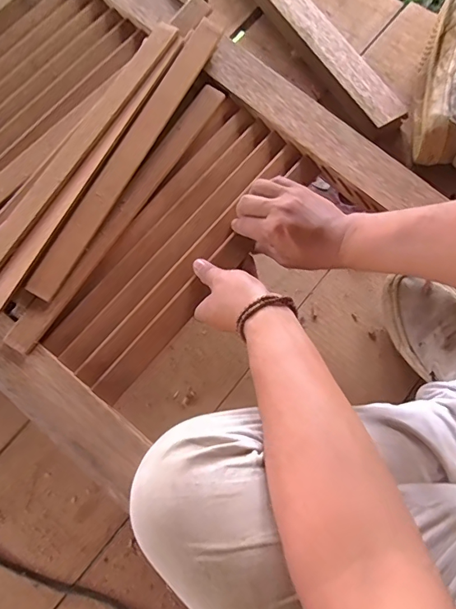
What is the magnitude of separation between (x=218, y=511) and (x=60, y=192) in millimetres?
374

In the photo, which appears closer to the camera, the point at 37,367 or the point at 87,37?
the point at 37,367

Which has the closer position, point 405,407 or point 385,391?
point 405,407

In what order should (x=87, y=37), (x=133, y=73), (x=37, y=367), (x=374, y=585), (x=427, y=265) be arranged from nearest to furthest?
(x=374, y=585), (x=427, y=265), (x=37, y=367), (x=133, y=73), (x=87, y=37)

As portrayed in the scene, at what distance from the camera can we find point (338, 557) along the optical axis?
266 millimetres

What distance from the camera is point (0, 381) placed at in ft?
1.519

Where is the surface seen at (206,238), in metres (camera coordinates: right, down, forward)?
(-0.026, -0.079, 0.523)

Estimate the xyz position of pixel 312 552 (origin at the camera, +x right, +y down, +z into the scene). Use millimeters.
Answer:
(53, 156, 275)

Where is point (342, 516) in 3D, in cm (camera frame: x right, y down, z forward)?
(7.4, 13.8, 28.4)

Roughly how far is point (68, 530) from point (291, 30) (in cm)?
84.7

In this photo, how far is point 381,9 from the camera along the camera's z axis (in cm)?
77.9

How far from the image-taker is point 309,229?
0.445 metres

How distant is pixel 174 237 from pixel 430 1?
2025mm

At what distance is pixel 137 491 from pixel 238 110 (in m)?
0.456

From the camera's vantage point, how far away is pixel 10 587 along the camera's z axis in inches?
21.66

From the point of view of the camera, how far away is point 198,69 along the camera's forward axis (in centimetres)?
53.5

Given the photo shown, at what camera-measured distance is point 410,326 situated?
57.8cm

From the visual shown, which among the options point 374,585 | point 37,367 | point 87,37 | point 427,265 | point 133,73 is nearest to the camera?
point 374,585

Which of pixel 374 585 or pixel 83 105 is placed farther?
pixel 83 105

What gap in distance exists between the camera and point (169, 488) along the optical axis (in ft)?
1.076

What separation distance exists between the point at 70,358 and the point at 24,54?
0.407m

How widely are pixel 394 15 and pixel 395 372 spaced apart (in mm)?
631

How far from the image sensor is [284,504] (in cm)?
30.7
